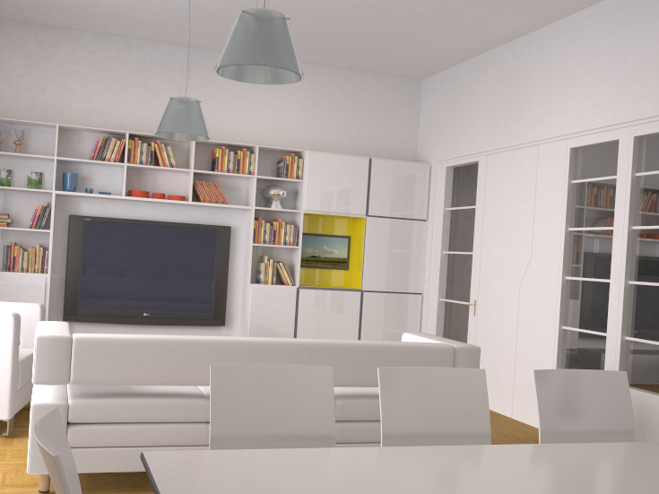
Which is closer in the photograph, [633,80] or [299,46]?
[633,80]

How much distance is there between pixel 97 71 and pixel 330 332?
145 inches

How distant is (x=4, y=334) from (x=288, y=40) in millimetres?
2833

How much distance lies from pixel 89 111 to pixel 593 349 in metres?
5.40

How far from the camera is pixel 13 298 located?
24.9 feet

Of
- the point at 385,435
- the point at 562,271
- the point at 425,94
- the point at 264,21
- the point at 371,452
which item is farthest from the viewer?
the point at 425,94

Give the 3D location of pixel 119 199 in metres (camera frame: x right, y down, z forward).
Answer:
(-2.13, -0.48, 8.06)

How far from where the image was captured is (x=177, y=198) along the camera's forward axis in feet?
26.7

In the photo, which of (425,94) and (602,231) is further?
(425,94)

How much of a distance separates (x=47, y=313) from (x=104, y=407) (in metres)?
3.84

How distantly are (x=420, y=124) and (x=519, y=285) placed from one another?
2.91 m

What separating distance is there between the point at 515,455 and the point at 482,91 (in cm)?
594

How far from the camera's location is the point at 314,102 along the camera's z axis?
898cm

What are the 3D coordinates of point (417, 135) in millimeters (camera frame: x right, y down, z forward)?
(1033, -1307, 9400)

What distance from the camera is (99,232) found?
8.06 metres

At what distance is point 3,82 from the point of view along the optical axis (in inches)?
311

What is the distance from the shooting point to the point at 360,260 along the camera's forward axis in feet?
29.0

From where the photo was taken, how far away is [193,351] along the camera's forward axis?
4.34 meters

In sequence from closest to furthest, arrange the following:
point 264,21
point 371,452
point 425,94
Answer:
point 371,452 → point 264,21 → point 425,94

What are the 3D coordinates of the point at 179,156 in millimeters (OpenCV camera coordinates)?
(-1581, -955, 8393)

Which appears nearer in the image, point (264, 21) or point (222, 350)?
point (264, 21)

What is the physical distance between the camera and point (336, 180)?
866cm

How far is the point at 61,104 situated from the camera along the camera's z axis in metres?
8.09
